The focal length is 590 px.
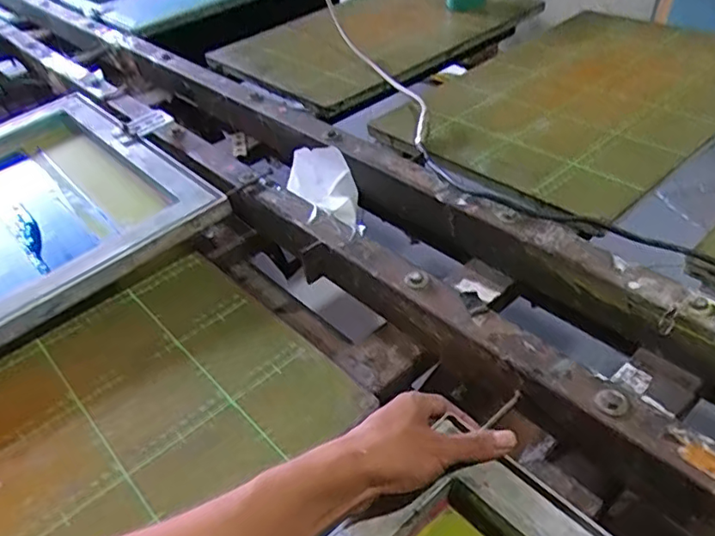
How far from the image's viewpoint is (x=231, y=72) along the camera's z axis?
3.832ft

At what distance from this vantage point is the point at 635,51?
39.09 inches

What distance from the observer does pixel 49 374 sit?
56.8 centimetres

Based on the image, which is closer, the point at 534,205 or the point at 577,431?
the point at 577,431

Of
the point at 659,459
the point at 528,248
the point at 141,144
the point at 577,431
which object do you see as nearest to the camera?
the point at 659,459

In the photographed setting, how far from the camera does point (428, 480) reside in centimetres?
40.5

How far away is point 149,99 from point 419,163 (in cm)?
68.6

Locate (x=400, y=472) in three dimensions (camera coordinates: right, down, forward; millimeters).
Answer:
(28, 132, 381)

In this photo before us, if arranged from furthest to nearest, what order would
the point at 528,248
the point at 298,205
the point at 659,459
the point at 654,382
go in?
the point at 298,205 → the point at 528,248 → the point at 654,382 → the point at 659,459

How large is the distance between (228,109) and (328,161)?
0.231 metres

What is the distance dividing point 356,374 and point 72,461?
25.1 cm

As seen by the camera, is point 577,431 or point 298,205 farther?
point 298,205

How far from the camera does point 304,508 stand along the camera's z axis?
13.59 inches

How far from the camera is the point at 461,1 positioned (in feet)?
3.955

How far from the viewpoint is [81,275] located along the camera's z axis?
608 millimetres

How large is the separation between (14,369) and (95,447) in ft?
0.507

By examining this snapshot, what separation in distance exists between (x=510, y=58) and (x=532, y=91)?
8.8 cm

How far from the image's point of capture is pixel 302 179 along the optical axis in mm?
818

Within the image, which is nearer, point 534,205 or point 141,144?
point 534,205

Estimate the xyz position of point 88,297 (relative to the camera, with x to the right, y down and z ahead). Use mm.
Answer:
(-281, 31, 618)

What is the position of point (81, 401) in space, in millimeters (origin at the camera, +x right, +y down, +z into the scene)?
(-252, 122, 538)

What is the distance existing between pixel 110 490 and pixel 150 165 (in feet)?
1.518

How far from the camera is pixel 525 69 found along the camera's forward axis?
38.52 inches
